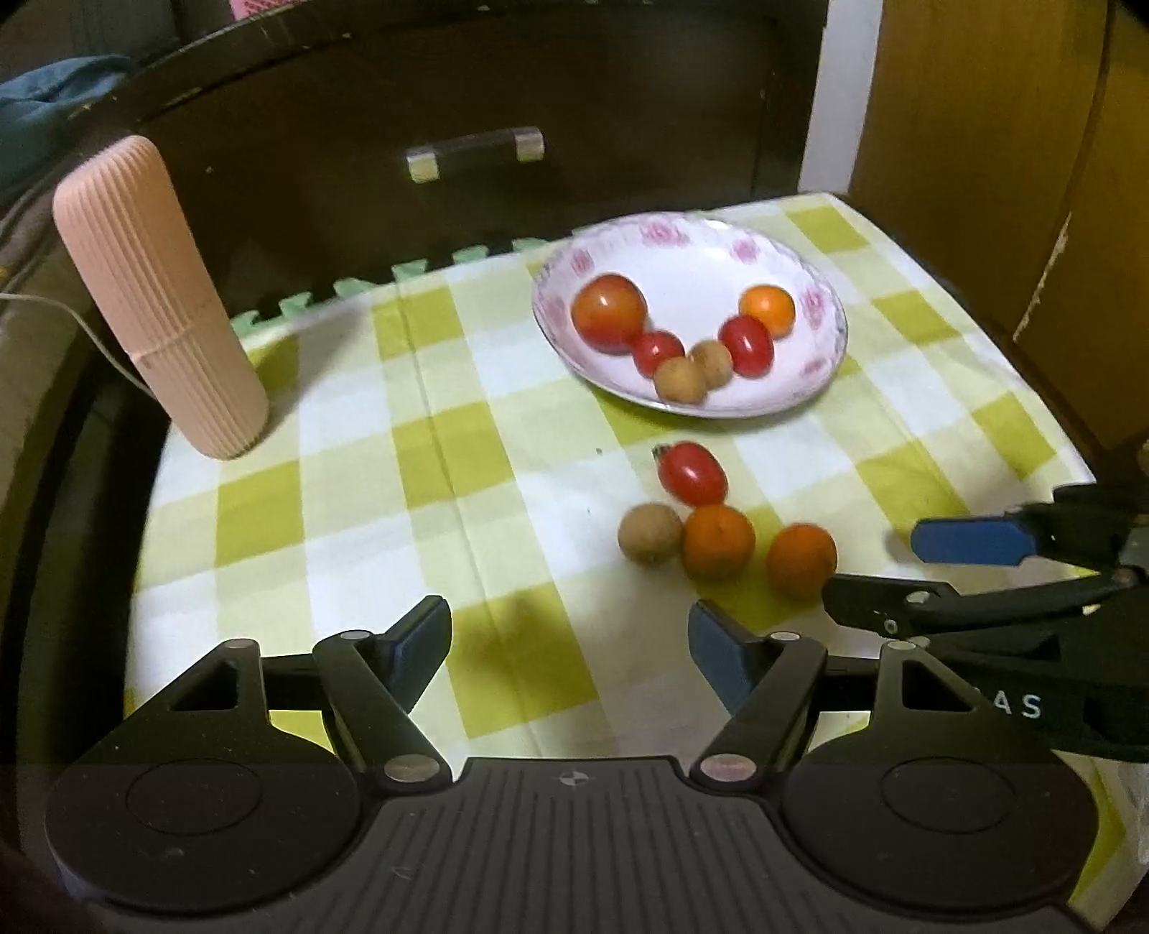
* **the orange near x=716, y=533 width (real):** 32 mm
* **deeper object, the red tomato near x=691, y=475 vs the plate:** The plate
